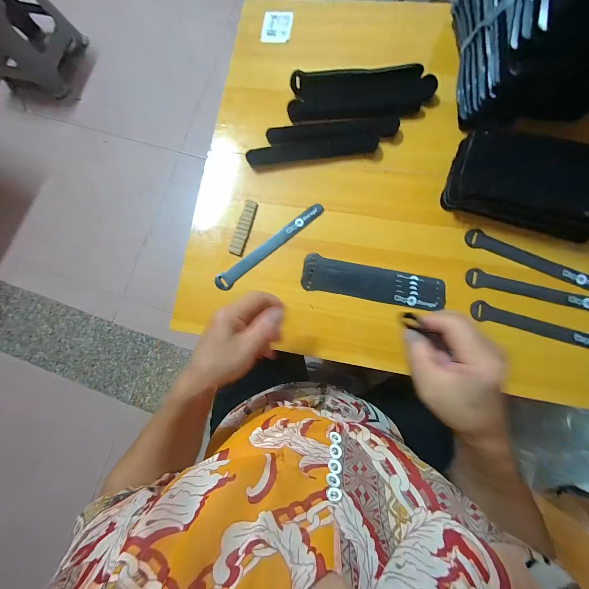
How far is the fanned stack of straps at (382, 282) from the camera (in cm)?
36.4
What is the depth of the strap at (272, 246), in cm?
38.4
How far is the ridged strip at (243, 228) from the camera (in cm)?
38.3
